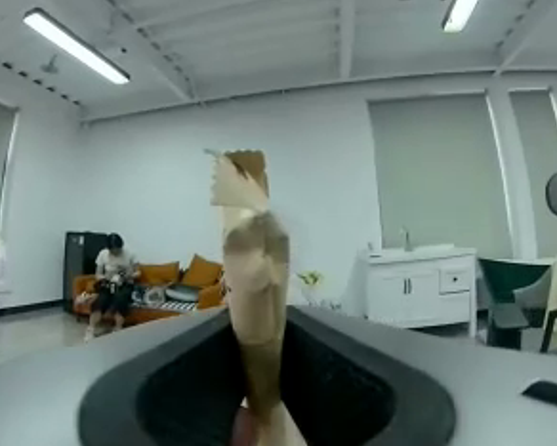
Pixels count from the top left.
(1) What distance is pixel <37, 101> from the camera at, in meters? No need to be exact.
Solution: 2.8
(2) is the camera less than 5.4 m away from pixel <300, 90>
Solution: yep
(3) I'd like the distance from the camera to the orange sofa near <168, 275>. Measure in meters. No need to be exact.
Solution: 3.1
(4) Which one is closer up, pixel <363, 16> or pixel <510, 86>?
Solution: pixel <363, 16>
